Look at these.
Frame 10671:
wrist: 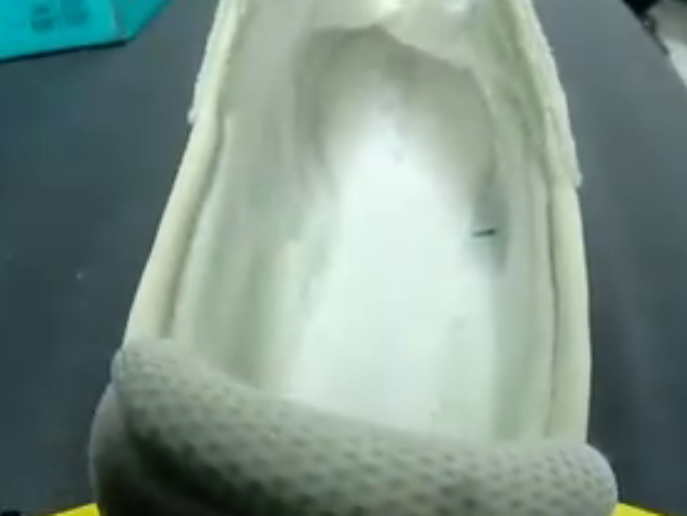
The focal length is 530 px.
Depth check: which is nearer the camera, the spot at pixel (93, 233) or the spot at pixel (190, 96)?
The spot at pixel (93, 233).
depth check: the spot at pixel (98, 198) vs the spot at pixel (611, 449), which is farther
The spot at pixel (98, 198).
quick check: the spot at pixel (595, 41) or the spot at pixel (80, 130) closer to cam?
The spot at pixel (80, 130).
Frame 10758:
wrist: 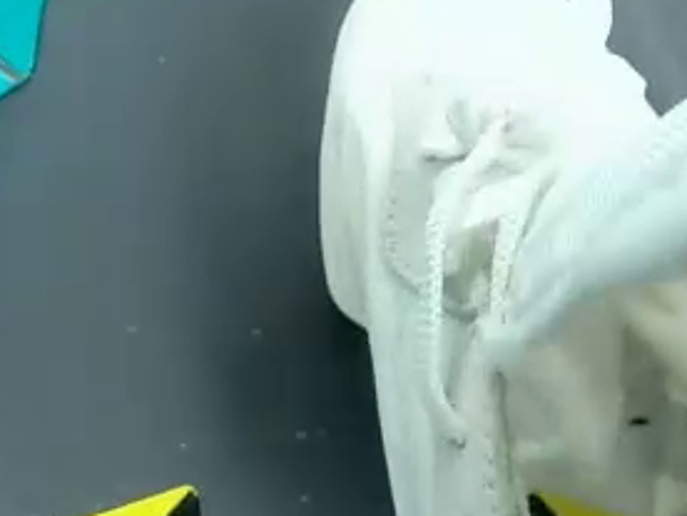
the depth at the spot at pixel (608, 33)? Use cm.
18.6 cm.
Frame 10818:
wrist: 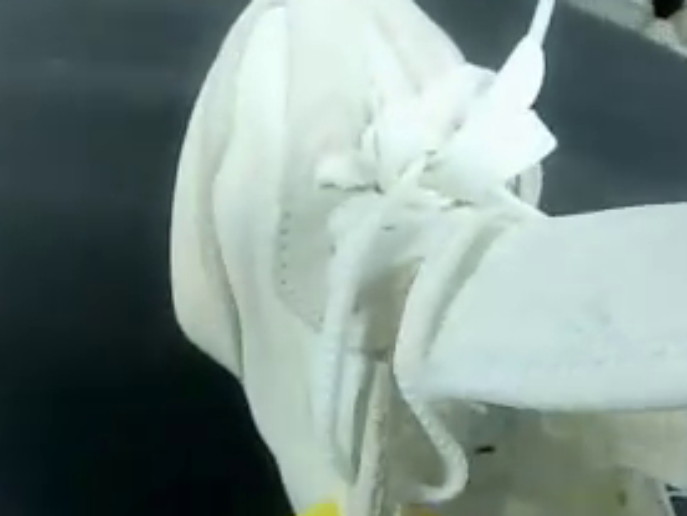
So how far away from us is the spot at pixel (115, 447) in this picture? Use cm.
20.5 cm.
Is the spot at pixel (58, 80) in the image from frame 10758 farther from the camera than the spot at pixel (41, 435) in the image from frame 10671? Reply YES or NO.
YES.
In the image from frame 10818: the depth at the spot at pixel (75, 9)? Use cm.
26.1 cm.
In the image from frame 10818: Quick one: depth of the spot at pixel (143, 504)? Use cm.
20.0 cm.
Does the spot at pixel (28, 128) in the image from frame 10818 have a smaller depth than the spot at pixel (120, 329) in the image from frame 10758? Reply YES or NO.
NO.
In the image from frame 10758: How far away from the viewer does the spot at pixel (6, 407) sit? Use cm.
17.7 cm.
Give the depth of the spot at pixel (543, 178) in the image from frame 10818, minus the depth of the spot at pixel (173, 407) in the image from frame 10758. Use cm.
6.7 cm.
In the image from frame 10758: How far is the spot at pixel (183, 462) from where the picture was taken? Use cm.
16.9 cm.
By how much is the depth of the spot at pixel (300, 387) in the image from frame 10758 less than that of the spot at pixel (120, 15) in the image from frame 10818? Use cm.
8.8 cm.
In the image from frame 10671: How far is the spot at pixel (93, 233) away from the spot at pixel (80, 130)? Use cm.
8.2 cm.
